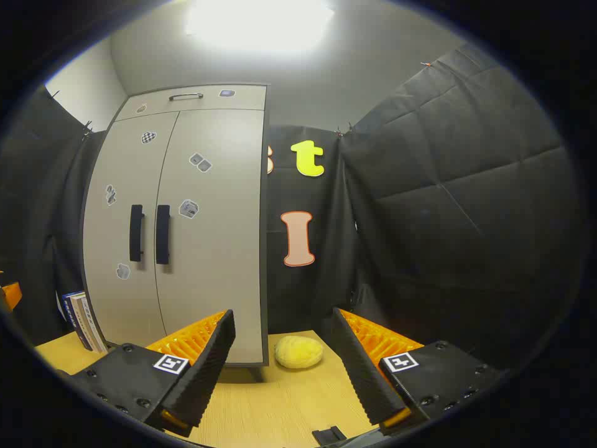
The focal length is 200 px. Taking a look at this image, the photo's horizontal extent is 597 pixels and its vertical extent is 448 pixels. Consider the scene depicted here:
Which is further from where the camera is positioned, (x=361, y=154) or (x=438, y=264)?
(x=361, y=154)

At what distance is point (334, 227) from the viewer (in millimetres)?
1115

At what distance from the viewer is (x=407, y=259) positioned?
725 mm

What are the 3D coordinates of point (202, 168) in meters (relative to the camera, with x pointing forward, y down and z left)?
(0.437, -0.158, 0.236)

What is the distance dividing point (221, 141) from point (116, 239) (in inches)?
16.19

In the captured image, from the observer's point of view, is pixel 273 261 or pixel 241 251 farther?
pixel 273 261

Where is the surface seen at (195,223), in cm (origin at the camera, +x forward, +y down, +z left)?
(42.0, -0.2, 23.9)

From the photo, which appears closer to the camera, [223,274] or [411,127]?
[223,274]

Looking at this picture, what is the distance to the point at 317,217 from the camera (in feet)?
3.68

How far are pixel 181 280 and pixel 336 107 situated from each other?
60.16 inches

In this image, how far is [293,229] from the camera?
3.552 feet

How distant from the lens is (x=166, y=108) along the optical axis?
42.5cm

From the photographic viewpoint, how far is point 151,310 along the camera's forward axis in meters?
0.35

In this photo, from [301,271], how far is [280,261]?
0.452ft

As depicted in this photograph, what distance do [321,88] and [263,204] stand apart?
4.712 ft

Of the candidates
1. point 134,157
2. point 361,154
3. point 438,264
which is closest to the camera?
point 134,157

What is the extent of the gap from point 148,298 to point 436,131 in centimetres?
106.9

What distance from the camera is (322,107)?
1.20m

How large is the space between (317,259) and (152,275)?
2.834 ft

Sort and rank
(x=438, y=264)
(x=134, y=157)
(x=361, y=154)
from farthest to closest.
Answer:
1. (x=361, y=154)
2. (x=438, y=264)
3. (x=134, y=157)

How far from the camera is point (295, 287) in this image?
1.05 m

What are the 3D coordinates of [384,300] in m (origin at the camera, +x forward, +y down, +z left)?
(0.844, 0.414, -0.428)

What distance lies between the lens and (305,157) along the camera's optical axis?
3.766 ft
